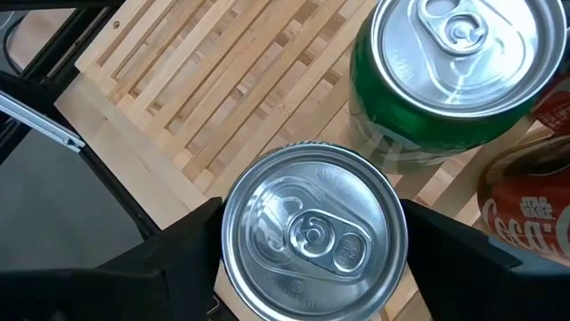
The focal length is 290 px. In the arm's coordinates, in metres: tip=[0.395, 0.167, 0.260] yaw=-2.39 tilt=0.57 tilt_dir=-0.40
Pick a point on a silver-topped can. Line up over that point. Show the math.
Silver-topped can: pixel (312, 226)
Going straight down, the gripper lands at: (318, 209)
Gap right in the image ~ 0.001 m
Gap up in the image ~ -0.005 m
Image right, in the arm's axes = (cos(yaw), sin(yaw)) = (cos(-2.39), sin(-2.39)) = (-0.731, -0.683)
Image up, in the arm's axes = (-sin(yaw), cos(yaw)) = (0.683, -0.731)
Move = gap right * image right + gap up * image up = 0.001 * (-0.731, -0.683) + (-0.005) * (0.683, -0.731) = (-0.004, 0.003) m
Goal = tip + move = (0.395, 0.167) + (-0.004, 0.003) = (0.391, 0.170) m
Length of the move = sqrt((-0.004)**2 + 0.003**2) = 0.005 m
Lined up already (within 0.02 m)? 0.005 < 0.02, so yes
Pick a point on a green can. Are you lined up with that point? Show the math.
Green can: pixel (445, 81)
Going straight down, the gripper lands at: (318, 209)
Gap right in the image ~ 0.042 m
Gap up in the image ~ 0.037 m
Image right, in the arm's axes = (cos(yaw), sin(yaw)) = (cos(-2.39), sin(-2.39)) = (-0.731, -0.683)
Image up, in the arm's axes = (-sin(yaw), cos(yaw)) = (0.683, -0.731)
Move = gap right * image right + gap up * image up = 0.042 * (-0.731, -0.683) + 0.037 * (0.683, -0.731) = (-0.005, -0.056) m
Goal = tip + move = (0.395, 0.167) + (-0.005, -0.056) = (0.390, 0.111) m
Length of the move = sqrt((-0.005)**2 + (-0.056)**2) = 0.056 m
Lined up (within 0.02 m)? 0.056 >= 0.02, so no
